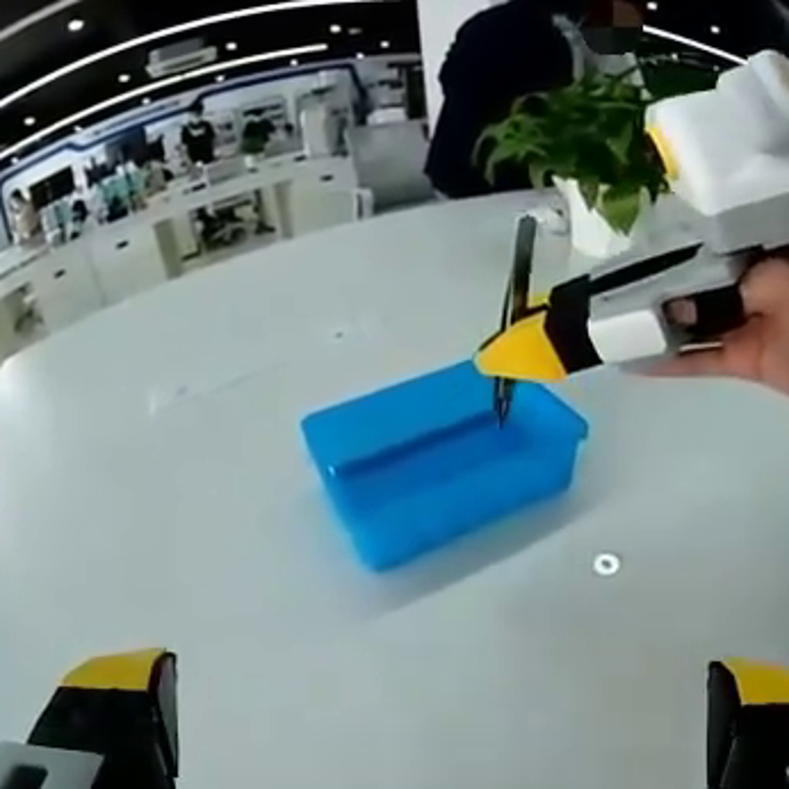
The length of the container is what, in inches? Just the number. 7.1
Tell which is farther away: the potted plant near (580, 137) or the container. potted plant
